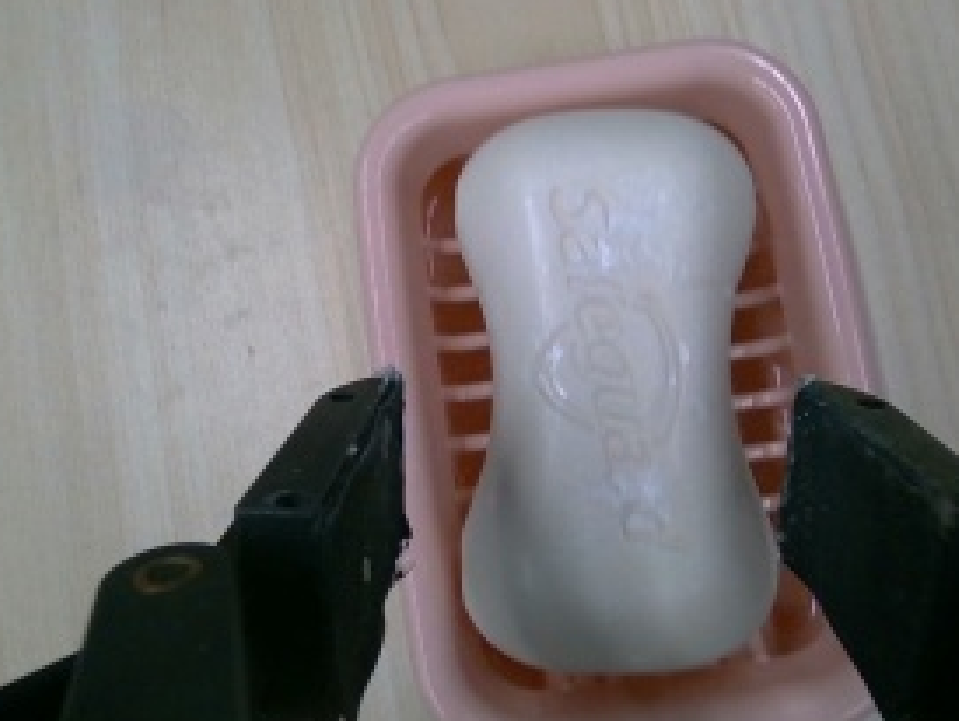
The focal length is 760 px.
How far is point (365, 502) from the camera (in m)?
0.081
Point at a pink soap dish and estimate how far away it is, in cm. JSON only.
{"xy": [533, 719], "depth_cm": 12.6}
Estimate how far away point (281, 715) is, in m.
0.073
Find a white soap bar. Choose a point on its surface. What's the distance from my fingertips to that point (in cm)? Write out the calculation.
Where the fingertips would meet: pixel (580, 418), depth: about 11.2 cm
White soap bar: pixel (621, 558), depth: about 11.3 cm
Forward = object depth - fingertip depth = 11.3 - 11.2 = 0.1 cm
Right of the fingertips: about 0.6 cm
Down from the fingertips: about 2.1 cm
Straight-line distance = sqrt(forward^2 + right^2 + down^2) = sqrt(0.1^2 + 0.6^2 + 2.1^2) = 2.2 cm
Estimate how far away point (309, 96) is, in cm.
17.4
